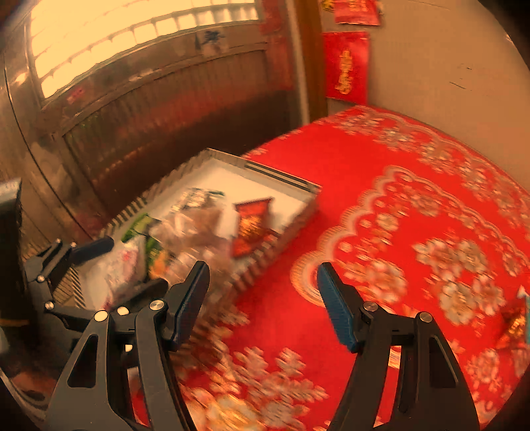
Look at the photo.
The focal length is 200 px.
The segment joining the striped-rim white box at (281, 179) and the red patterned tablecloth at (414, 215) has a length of 7.5 inches.
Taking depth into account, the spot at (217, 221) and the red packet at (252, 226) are 1.5 inches apart.
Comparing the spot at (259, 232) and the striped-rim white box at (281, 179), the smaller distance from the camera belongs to the spot at (259, 232).
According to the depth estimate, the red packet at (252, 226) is 8.5 inches from the camera.
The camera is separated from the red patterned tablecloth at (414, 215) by 8.6 inches.
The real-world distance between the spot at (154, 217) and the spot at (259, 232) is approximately 7.5 inches.
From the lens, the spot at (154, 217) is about 11.7 inches away.
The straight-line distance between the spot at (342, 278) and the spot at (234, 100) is 21.4 inches.
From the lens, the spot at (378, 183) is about 10.6 inches away.
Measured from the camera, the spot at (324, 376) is 5.0 inches away.
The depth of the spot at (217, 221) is 8.5 inches.
